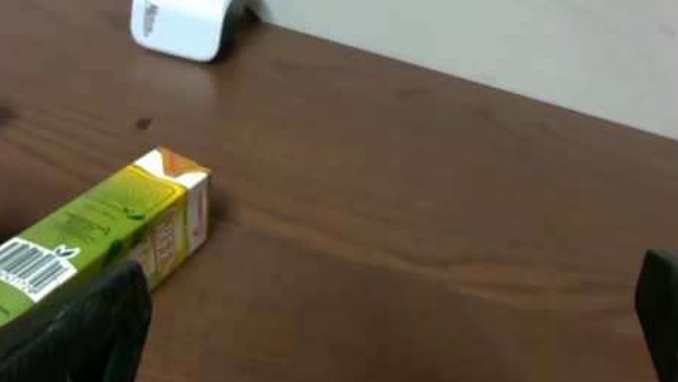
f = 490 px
[request] If the barcode were pushed directly toward the centre of the photo, which way would it move in the image, right or left?
[reply] Right.
[request] One statement says the barcode is right of the image centre; another says it is left. Which should be rejected, the second or the first?
[reply] The first.
[request] If a curtain were drawn across the photo starting from the right edge, would the green packet seen at (139, 220) be hidden before the centre is?
[reply] No.
[request] To drag the green packet seen at (139, 220) away from the centre of the photo, which way should it be pulled, right or left?
[reply] Left.
